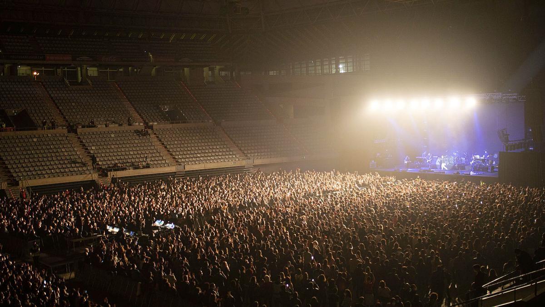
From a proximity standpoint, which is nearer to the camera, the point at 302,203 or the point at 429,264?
the point at 429,264

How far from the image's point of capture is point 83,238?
56.7 feet

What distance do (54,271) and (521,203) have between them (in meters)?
16.8

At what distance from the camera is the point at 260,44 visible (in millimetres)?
42188

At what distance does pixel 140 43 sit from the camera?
40781 millimetres

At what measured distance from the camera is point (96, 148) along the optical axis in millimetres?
30625

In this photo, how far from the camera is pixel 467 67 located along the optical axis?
28.7 m

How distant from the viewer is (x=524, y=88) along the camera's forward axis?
1043 inches

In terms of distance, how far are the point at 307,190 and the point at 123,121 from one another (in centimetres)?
1683

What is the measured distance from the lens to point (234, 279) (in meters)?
11.4

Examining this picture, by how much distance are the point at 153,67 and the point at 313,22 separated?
48.9 feet

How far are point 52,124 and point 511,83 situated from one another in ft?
96.8

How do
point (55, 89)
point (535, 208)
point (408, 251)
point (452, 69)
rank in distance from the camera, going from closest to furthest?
1. point (408, 251)
2. point (535, 208)
3. point (452, 69)
4. point (55, 89)

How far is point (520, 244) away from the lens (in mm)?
13008

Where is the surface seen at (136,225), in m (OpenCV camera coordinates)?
(-5.43, 2.89, 18.39)

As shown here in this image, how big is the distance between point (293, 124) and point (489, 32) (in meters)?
17.9

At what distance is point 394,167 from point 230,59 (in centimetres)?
1860

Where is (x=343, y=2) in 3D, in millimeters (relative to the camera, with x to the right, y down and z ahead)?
(5216, -11136, 33906)

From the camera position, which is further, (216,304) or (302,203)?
(302,203)

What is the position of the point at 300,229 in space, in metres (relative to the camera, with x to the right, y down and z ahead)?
(0.91, 2.48, 15.02)

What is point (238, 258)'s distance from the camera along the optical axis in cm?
1252

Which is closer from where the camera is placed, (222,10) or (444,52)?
(444,52)

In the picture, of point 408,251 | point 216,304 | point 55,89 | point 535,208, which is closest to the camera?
point 216,304
